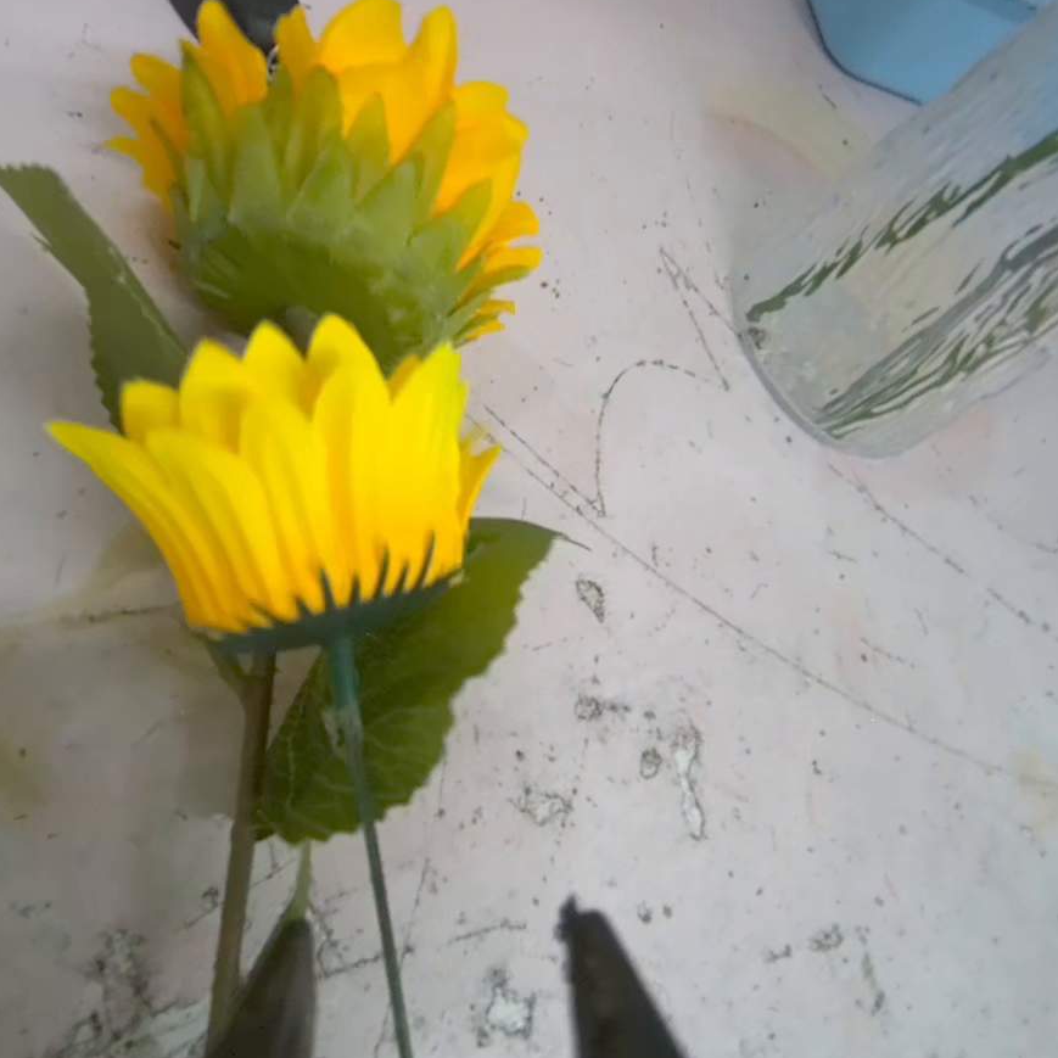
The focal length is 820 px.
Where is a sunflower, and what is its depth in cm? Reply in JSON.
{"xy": [295, 471], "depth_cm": 10.3}
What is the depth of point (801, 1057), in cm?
18.7
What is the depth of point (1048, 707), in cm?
27.0
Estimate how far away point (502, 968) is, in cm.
16.6
